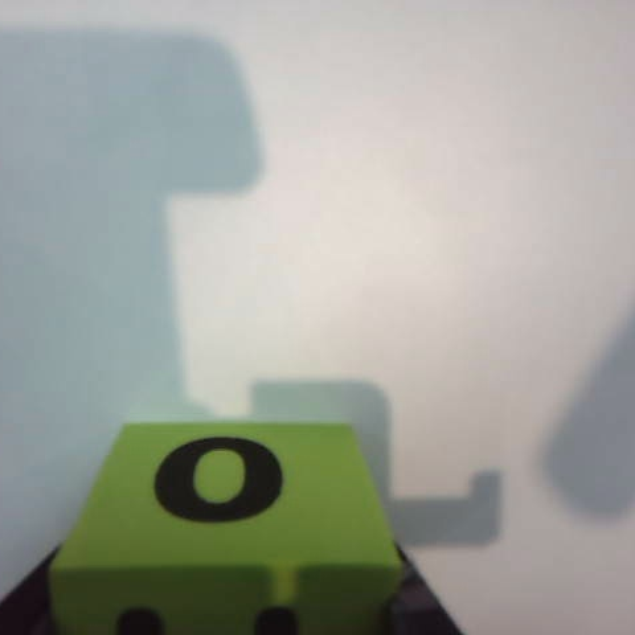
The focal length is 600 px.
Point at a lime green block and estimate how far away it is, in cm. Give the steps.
Location: (208, 535)
Opposite edges: (74, 529), (388, 529)
Apparent size = 388 - 74 = 314 px
Physical size ≈ 4.3 cm
Depth = focal length * physical size / apparent size = 600 * 4.3 / 314 = 8.2 cm
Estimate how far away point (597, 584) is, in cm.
14.5
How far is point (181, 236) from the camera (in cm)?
12.2
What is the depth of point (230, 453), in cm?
10.5
